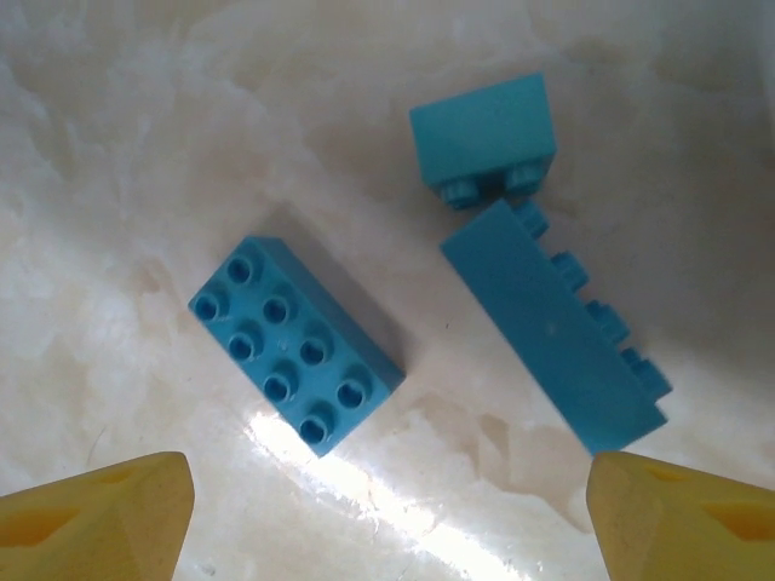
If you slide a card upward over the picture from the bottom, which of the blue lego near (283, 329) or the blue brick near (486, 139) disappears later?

The blue brick

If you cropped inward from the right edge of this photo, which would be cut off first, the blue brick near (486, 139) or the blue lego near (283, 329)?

The blue brick

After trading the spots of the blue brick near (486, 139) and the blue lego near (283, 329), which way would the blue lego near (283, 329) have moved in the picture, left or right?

Right

